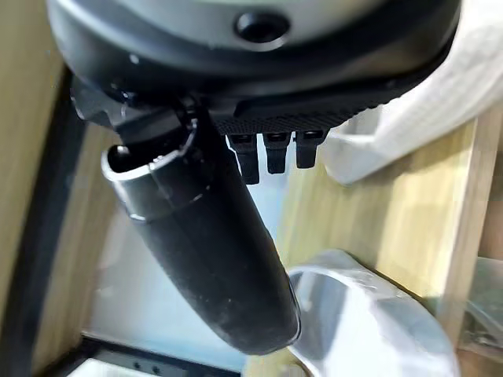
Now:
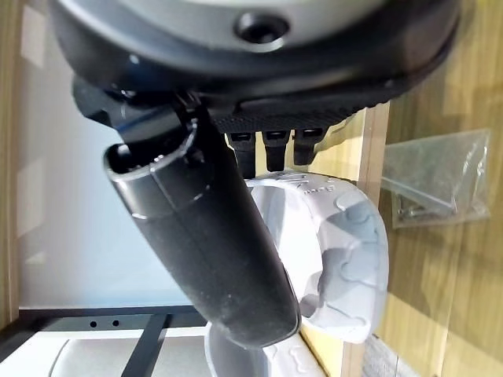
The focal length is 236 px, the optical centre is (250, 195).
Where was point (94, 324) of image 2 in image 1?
[137, 365]
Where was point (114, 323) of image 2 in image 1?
[154, 369]
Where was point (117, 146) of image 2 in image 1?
on the gripper
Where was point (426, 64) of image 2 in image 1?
on the gripper
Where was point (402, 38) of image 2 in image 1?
on the gripper
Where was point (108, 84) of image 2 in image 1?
on the gripper
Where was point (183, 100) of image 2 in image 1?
on the gripper
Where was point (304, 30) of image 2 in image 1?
on the gripper
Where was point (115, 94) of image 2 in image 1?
on the gripper
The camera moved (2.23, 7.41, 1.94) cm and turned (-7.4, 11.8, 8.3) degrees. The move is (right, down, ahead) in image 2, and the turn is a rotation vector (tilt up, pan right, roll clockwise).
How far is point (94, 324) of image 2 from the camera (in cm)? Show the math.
Match in image 1: (137, 365)
Lens distortion: small
Without the rotation = (137, 365) rotated by (7.4, -11.8, -8.3) degrees = (110, 356)
Parallax in y = 356 - 324 = 32 px
Pixels from centre = 356 - 195 = 161 px
Depth = (focal length * move down - pixels from centre * move ahead) / parallax = (236 * 7.41 - 161 * 1.94) / 32 = (1748.76 - 312.34) / 32 = 1436.42 / 32 = 44.9 cm
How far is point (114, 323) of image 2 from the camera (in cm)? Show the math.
Match in image 1: (154, 369)
Lens distortion: small
Without the rotation = (154, 369) rotated by (7.4, -11.8, -8.3) degrees = (129, 355)
Parallax in y = 355 - 323 = 32 px
Pixels from centre = 355 - 195 = 160 px
Depth = (focal length * move down - pixels from centre * move ahead) / parallax = (236 * 7.41 - 160 * 1.94) / 32 = (1748.76 - 310.4) / 32 = 1438.36 / 32 = 44.9 cm
